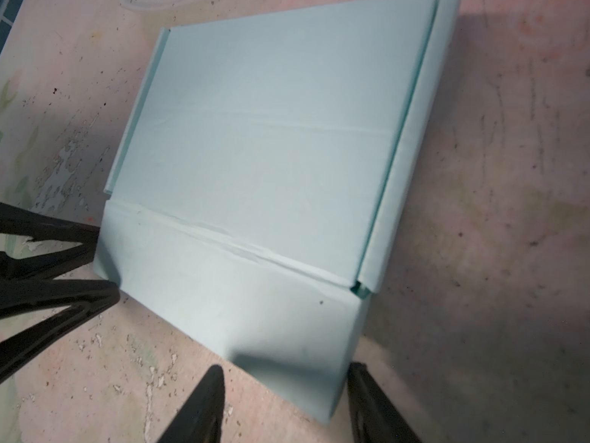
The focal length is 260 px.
Which one is less deep in the scene, the spot at pixel column 99, row 63 or the spot at pixel column 312, row 353?
Answer:
The spot at pixel column 312, row 353
what is distance of the spot at pixel column 190, row 373 to the camera
Measure in centimetres.
Answer:
Roughly 14.6 cm
For this image, determine the depth of the spot at pixel column 50, row 370. Measure in centimetres.
Answer:
Roughly 19.7 cm
Determine whether the spot at pixel column 425, row 361 is located at a distance greater than 6.1 cm from the camera.
Answer:
Yes
Can you tell how far the spot at pixel column 427, row 62 is from the camera in centimetres?
Answer:
Roughly 9.1 cm
is the spot at pixel column 281, row 223 closer than 5 cm to the camera
Answer:
No
